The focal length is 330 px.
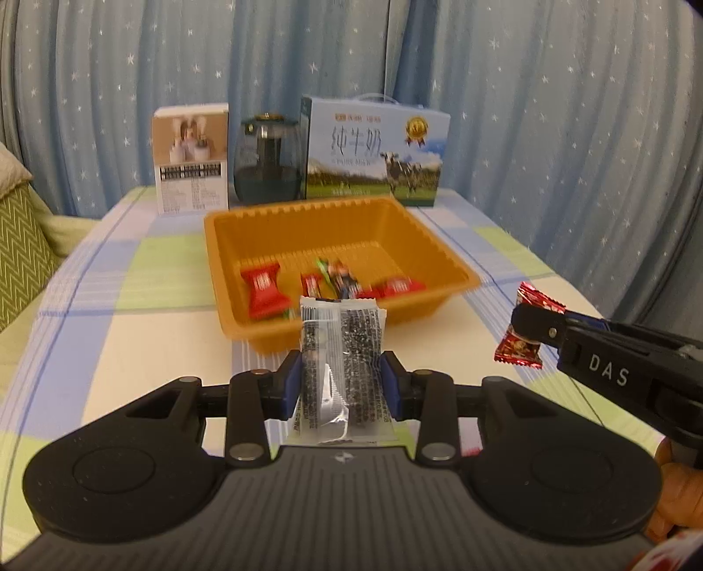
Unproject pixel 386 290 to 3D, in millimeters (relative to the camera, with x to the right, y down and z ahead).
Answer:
(43, 12, 326)

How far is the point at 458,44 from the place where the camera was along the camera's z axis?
24.06 inches

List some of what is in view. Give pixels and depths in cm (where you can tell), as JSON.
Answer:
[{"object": "orange tray", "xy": [444, 263], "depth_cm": 38.0}, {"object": "milk carton", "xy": [376, 152], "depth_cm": 57.0}, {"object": "checked tablecloth", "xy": [132, 343], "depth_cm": 28.8}, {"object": "white box", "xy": [191, 160], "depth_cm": 48.7}, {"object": "dark glass jar", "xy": [268, 162]}]

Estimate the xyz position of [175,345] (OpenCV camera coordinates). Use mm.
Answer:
(-169, 68, 297)

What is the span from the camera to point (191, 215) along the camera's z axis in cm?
52.5

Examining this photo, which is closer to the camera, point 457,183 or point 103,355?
point 103,355

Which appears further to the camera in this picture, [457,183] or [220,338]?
[457,183]

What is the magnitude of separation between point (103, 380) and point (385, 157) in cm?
55.9

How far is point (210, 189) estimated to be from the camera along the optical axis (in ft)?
1.73

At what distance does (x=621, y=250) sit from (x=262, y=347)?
118.1cm

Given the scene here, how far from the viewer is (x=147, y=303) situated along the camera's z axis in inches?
13.32

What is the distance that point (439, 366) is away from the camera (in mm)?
318

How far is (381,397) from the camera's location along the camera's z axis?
0.443ft

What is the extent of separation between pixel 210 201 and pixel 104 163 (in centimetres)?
71.0

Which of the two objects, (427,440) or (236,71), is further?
(236,71)

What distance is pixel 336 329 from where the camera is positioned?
0.506ft

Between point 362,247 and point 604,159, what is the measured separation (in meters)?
0.92

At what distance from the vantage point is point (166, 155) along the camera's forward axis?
1.530ft
